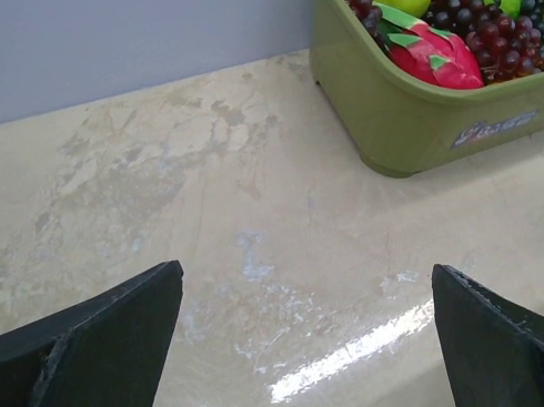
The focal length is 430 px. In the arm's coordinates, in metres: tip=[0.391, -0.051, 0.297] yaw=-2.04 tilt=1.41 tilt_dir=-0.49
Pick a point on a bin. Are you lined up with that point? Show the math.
Bin: at (409, 125)
Going straight down, the gripper lands at: (281, 397)
Error right in the picture ≈ 0.111 m
Error up in the picture ≈ 0.231 m
Picture right, in the arm's axes = (cos(yaw), sin(yaw)) = (cos(-2.04), sin(-2.04)) = (-0.452, -0.892)
Picture up, in the arm's axes = (-sin(yaw), cos(yaw)) = (0.892, -0.452)
Move = error right × picture right + error up × picture up = 0.111 × (-0.452, -0.892) + 0.231 × (0.892, -0.452) = (0.156, -0.203) m
Target = tip + move = (0.391, -0.051) + (0.156, -0.203) = (0.547, -0.254) m
Distance to move = √(0.156² + (-0.203)²) = 0.256 m
Lined up (within 0.02 m)? 0.256 ≥ 0.02, so no
